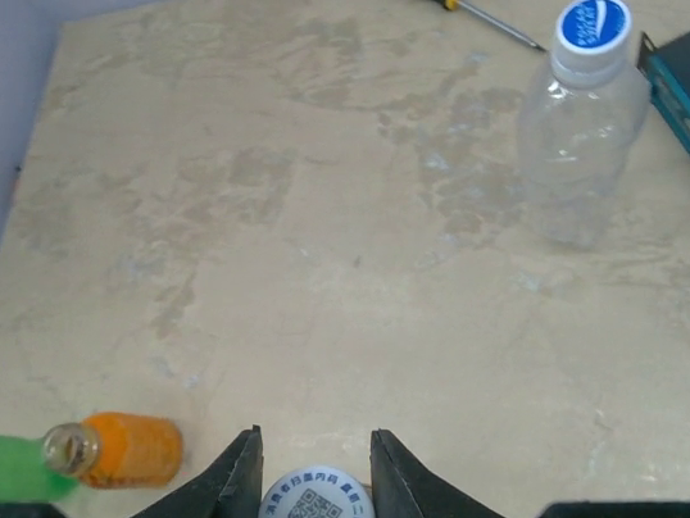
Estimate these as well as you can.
Query: Which way does the white cap @ <593, 31> slide in the picture if it's pulled toward the small orange bottle @ <117, 449>, left or right?
Result: left
Query: A robot ignoring depth compares the image sizes of the small orange bottle @ <117, 449> and the white cap @ <593, 31>. Would it overestimate or underestimate the true size of the small orange bottle @ <117, 449> relative to the white cap @ <593, 31>?
Result: underestimate
Query: From the camera's view, would pushing the small orange bottle @ <117, 449> on its left side make it slide toward the white cap @ <593, 31>?
Result: yes
Query: Which fits the blank to make this false, closer to or farther from: 'the small orange bottle @ <117, 449> is ___ the camera than the white cap @ <593, 31>'?
Result: closer to
